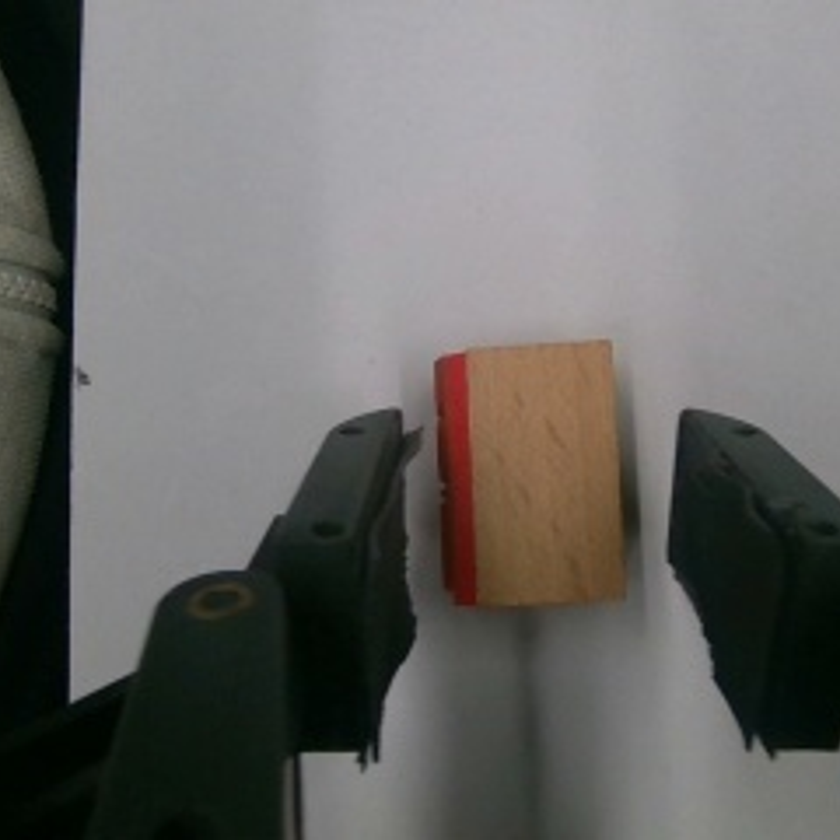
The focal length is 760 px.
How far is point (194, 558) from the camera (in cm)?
12.4
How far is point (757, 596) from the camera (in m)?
0.073
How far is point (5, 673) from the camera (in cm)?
17.6
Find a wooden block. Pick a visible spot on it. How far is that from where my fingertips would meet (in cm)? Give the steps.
Where the fingertips would meet: pixel (535, 464), depth: about 11.2 cm
Wooden block: pixel (530, 446), depth: about 10.3 cm
Forward = object depth - fingertip depth = 10.3 - 11.2 = -0.9 cm
Right of the fingertips: about -0.1 cm
Down from the fingertips: about -0.3 cm
Distance = sqrt(forward^2 + right^2 + down^2) = sqrt((-0.9)^2 + (-0.1)^2 + (-0.3)^2) = 1.0 cm
